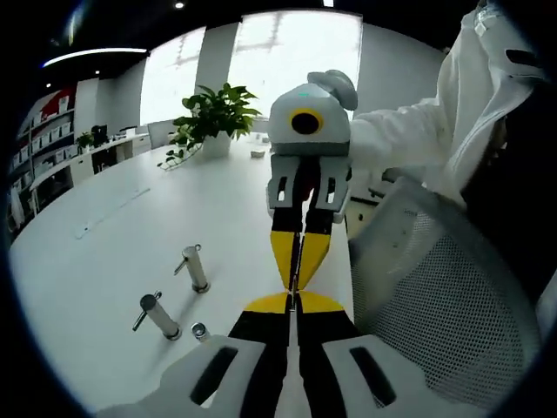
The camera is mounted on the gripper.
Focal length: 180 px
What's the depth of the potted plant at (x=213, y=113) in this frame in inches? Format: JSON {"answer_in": 26.2}
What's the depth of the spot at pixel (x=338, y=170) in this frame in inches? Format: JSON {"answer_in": 6.6}
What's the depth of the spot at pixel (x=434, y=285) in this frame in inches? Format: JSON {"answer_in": 6.5}
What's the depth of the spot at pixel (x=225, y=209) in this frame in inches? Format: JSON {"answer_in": 15.6}
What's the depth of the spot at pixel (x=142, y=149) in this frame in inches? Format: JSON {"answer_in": 86.3}
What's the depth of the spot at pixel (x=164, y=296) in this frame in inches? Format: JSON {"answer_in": 7.3}
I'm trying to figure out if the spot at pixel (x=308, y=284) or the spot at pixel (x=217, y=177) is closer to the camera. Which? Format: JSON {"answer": "spot at pixel (x=308, y=284)"}
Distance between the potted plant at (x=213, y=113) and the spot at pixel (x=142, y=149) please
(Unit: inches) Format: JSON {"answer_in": 106.6}
